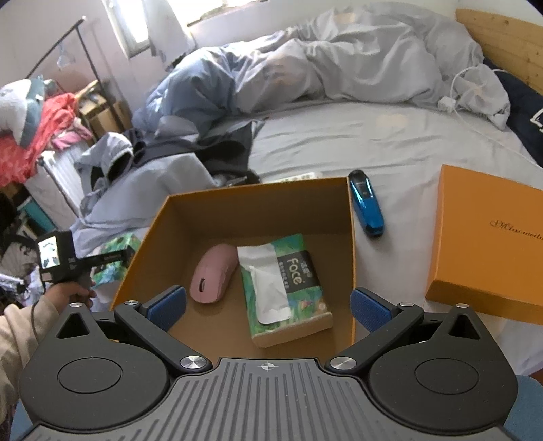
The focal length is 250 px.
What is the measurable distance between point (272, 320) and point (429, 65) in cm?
91.6

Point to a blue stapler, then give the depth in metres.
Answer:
(366, 206), 0.394 metres

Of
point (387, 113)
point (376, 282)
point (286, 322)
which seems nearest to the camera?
point (286, 322)

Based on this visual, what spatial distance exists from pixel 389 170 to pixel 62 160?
138.7 cm

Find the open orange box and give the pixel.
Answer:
[350, 237]

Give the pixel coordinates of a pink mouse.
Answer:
[211, 273]

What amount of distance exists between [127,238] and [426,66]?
101.8 centimetres

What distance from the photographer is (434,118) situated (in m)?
0.602

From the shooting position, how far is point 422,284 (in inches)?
11.96

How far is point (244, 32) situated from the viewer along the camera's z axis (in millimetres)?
1068

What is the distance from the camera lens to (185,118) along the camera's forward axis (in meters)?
0.804

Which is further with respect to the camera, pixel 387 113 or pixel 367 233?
pixel 387 113

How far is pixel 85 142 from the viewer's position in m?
1.078

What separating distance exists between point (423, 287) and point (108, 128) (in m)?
1.662

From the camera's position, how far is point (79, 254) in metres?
0.567

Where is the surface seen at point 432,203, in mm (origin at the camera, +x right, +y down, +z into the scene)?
(299, -45, 395)

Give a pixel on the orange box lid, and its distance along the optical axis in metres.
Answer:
(485, 241), 0.260 metres

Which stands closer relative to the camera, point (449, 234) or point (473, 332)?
point (473, 332)

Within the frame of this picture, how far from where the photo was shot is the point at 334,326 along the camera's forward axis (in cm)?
30.3

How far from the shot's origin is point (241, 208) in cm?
39.4

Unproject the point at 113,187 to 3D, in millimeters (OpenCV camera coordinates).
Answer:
(-430, -112, 612)
